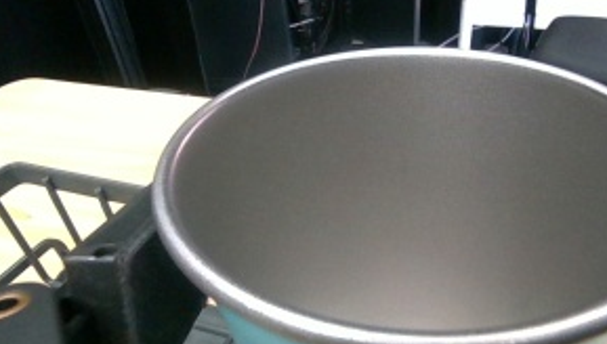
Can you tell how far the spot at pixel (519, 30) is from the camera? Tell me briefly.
The spot at pixel (519, 30) sits about 1.79m away.
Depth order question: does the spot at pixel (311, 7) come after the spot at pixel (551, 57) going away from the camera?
Yes.
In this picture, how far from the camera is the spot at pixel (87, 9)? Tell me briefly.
It's roughly 1.35m from the lens.
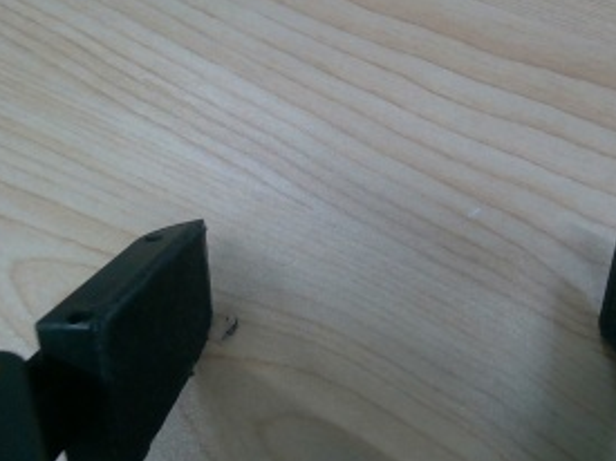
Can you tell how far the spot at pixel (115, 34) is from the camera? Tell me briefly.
The spot at pixel (115, 34) sits about 0.15m away.
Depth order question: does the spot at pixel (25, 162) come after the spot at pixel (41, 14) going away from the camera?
No.
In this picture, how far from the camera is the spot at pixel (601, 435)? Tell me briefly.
It's roughly 0.09m from the lens.
